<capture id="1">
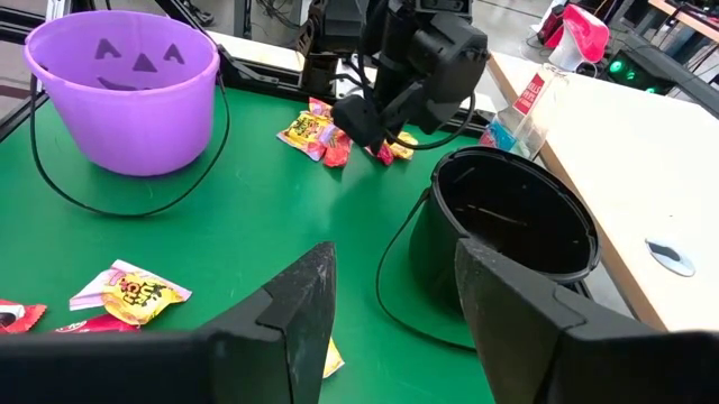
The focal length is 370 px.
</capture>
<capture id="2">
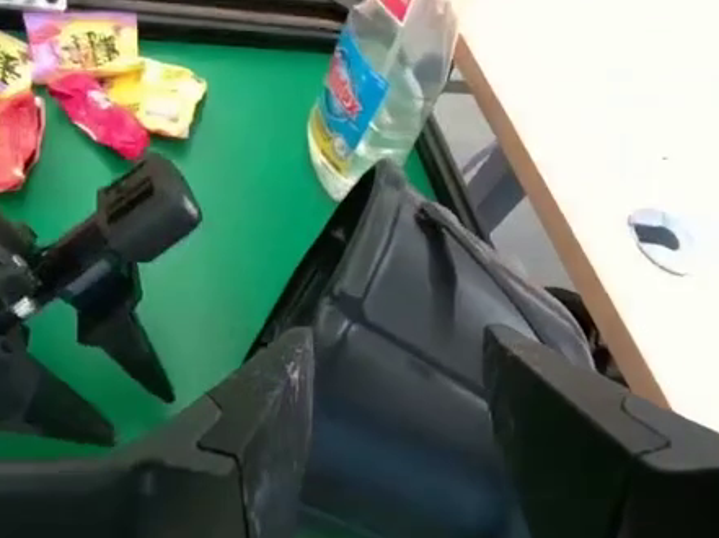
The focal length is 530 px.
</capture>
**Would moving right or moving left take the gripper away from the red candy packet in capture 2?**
right

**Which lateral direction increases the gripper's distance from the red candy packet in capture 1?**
right

